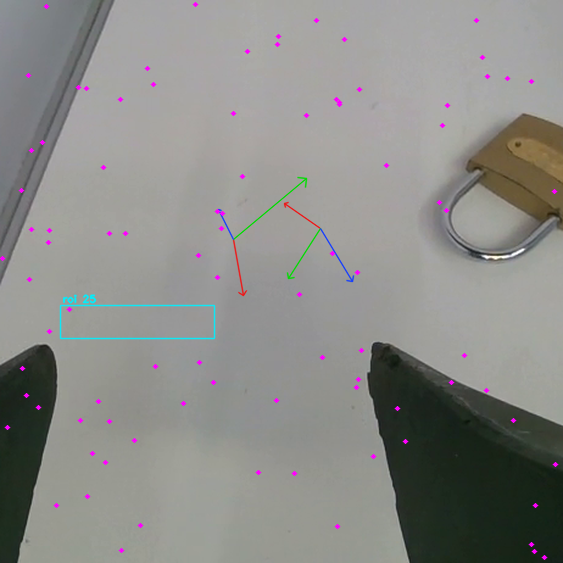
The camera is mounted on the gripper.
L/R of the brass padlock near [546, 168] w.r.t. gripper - Right.
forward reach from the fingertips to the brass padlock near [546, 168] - 15.6 centimeters.
